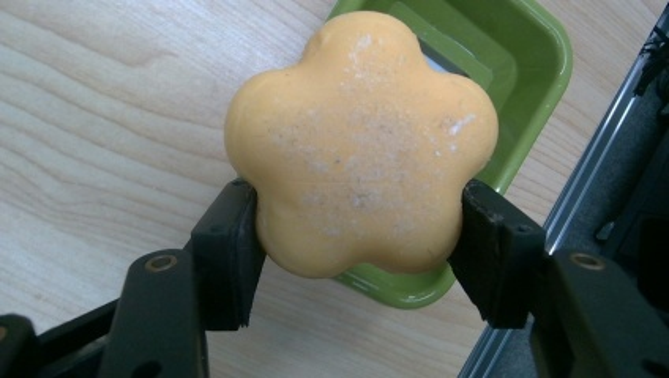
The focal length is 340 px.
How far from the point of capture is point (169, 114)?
143 mm

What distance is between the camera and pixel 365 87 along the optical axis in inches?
2.75

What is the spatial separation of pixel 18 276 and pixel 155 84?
0.096 m

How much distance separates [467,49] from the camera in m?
0.158

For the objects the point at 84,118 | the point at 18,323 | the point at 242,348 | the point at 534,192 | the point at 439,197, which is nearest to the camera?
the point at 18,323

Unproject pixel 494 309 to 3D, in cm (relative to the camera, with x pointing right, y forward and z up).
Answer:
(3.5, 7.4, -2.6)

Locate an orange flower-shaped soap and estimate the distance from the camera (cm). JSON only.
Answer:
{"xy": [358, 148], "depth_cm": 7.1}

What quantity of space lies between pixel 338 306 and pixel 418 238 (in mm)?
103

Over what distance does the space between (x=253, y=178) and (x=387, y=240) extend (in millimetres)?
32

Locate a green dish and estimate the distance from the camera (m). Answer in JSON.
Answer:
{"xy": [505, 71], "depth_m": 0.159}

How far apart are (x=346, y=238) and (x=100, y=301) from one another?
129mm

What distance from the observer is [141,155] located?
0.142 m

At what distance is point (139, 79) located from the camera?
0.458 ft

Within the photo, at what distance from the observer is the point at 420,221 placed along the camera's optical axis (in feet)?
0.248

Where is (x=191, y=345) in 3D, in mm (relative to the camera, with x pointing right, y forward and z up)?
(-20, 49, -23)

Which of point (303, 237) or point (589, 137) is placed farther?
point (589, 137)

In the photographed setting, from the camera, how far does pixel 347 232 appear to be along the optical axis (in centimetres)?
7.5

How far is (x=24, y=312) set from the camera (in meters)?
0.140

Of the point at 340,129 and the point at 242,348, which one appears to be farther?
the point at 242,348
